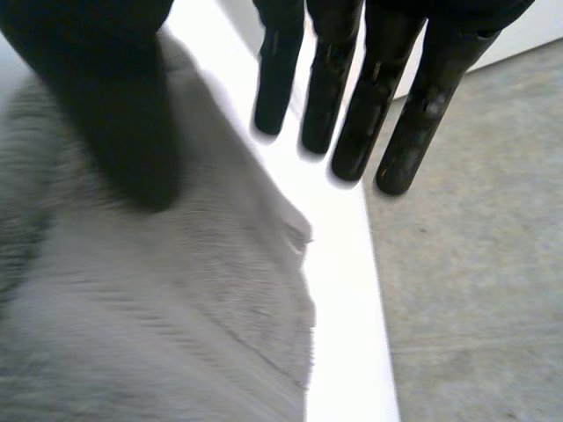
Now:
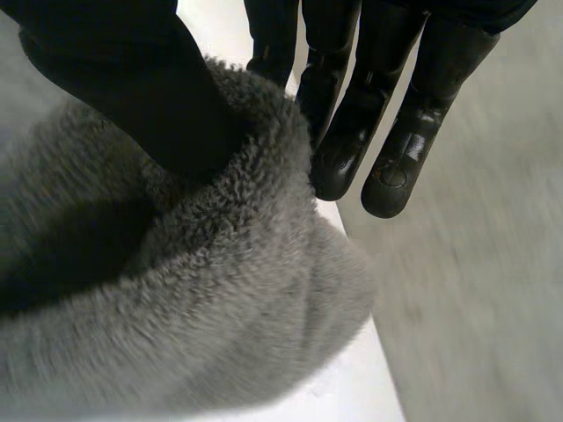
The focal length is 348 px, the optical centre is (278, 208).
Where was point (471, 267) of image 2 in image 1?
out of view
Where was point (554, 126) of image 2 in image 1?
out of view
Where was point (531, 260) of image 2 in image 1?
out of view
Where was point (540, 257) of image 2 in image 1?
out of view
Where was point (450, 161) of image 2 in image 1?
[531, 313]
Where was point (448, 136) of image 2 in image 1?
[530, 283]
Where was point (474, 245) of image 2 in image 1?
out of view
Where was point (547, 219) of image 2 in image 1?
out of view
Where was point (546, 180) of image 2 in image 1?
out of view
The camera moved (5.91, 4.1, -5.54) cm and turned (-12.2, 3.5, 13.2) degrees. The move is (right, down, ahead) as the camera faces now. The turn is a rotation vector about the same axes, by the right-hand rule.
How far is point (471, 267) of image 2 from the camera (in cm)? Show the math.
Same point in image 1: out of view, so can't triangulate
Depth by eye: about 56.6 cm
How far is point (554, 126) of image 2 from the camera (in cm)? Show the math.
Same point in image 1: out of view, so can't triangulate
Depth by eye: about 54.3 cm
